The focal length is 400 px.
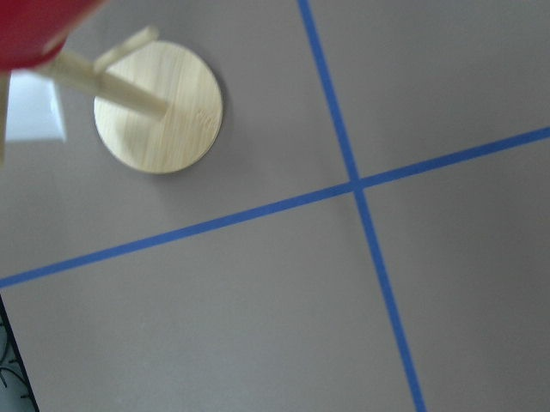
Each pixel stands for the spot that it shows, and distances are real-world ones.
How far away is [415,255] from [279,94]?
203mm

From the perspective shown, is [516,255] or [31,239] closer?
[516,255]

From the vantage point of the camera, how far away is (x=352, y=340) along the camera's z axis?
1.310 ft

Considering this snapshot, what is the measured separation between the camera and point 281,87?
1.262ft

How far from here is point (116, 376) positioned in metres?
0.423

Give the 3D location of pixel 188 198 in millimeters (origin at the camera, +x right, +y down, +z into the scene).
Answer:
(-87, -10, 401)

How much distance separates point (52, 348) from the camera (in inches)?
16.79

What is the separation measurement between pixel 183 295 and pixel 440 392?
275 millimetres

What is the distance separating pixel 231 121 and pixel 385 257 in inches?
7.89

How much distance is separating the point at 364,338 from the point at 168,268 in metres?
0.210

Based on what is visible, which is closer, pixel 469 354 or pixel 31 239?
pixel 469 354

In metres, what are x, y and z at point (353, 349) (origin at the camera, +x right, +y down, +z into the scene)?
(0.078, 0.142, 0.400)

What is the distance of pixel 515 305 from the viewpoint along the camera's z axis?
38.3cm

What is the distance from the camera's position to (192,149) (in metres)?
0.386

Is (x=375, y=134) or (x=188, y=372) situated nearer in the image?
(x=375, y=134)

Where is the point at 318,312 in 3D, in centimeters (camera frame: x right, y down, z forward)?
(4.3, 10.4, 40.0)

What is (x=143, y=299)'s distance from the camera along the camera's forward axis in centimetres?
41.4

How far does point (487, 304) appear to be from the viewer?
0.385 meters

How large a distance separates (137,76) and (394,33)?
24.7cm

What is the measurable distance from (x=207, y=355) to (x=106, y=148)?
0.237 metres

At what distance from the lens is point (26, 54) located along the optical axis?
14.2 centimetres
